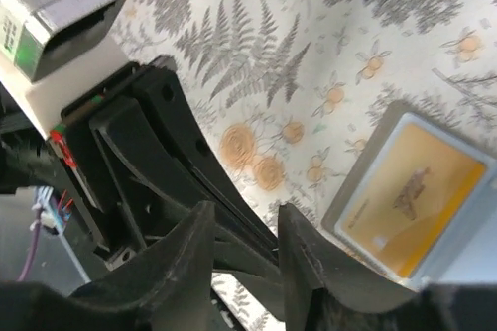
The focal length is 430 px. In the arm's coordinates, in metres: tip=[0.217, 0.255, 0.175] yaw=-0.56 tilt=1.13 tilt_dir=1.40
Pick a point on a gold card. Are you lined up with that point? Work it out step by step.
Gold card: pixel (427, 175)
Going straight down, the gripper lands at: (403, 209)
Offset right in the image ≈ 0.016 m
Offset up in the image ≈ 0.021 m
Image right, in the arm's axes = (cos(yaw), sin(yaw)) = (cos(-0.56), sin(-0.56)) = (0.847, -0.531)
Image up, in the arm's axes = (-sin(yaw), cos(yaw)) = (0.531, 0.847)
Move = offset right × image right + offset up × image up = 0.016 × (0.847, -0.531) + 0.021 × (0.531, 0.847) = (0.025, 0.009) m
New position = tip + move = (0.217, 0.255) + (0.025, 0.009) = (0.242, 0.264) m
Distance to move = √(0.025² + 0.009²) = 0.027 m
Lined up (within 0.02 m)? 0.027 ≥ 0.02, so no
